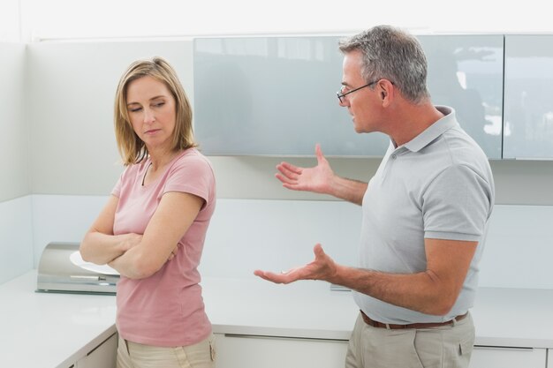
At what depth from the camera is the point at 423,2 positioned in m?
2.73

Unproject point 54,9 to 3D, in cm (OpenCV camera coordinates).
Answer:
(-100, -78, 300)

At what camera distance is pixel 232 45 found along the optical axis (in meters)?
2.42

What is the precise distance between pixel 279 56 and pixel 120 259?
0.96m

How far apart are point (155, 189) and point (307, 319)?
0.76 metres

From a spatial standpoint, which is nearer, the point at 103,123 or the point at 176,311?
the point at 176,311

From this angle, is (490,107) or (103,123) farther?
(103,123)

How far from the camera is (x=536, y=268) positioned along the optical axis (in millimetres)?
2760

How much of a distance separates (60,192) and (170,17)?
93cm

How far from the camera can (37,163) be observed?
3.02 meters

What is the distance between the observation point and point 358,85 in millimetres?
1801

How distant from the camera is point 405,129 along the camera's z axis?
71.1 inches

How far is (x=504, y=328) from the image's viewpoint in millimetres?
2232

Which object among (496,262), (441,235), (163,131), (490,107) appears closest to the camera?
(441,235)

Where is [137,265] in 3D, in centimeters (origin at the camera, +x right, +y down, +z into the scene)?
(-38, 22, 183)

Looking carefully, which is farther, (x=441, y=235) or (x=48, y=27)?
(x=48, y=27)

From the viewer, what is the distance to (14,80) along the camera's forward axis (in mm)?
2879

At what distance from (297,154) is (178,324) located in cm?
82

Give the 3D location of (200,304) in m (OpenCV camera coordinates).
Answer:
(-0.22, 0.35, 1.95)

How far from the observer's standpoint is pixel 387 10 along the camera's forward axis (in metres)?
2.76

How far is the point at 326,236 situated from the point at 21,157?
54.4 inches

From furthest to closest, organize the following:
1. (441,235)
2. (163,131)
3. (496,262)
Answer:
(496,262)
(163,131)
(441,235)

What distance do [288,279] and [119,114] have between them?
2.48ft
